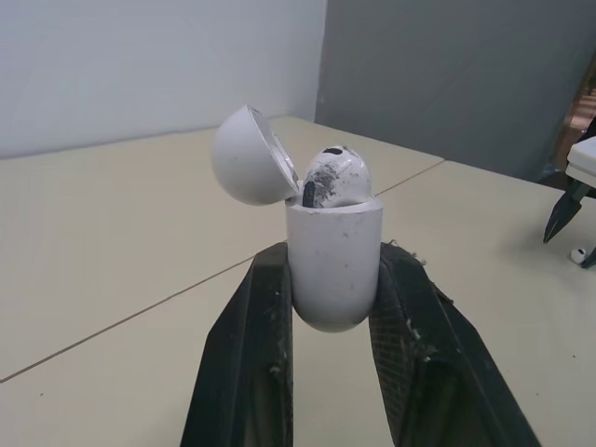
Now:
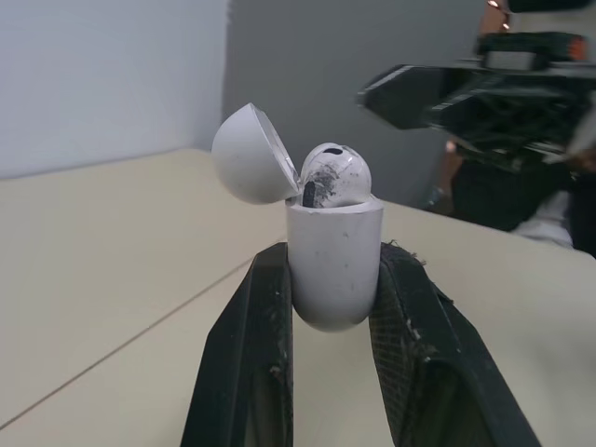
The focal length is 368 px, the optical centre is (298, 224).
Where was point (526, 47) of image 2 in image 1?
out of view
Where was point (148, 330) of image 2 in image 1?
hidden
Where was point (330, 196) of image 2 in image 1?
moved
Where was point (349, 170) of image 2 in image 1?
moved
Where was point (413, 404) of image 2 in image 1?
on the gripper
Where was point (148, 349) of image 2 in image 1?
hidden
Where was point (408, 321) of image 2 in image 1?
on the gripper
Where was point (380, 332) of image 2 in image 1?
on the gripper
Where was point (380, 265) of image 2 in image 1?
on the gripper
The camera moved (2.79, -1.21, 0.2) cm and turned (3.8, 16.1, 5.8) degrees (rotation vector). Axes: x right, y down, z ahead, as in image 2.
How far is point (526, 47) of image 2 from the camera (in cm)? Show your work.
Match in image 1: out of view, so can't triangulate
Estimated depth ≈ 15.5 cm
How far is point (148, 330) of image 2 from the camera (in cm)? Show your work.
Match in image 1: hidden, so can't triangulate
Estimated depth ≈ 27.9 cm
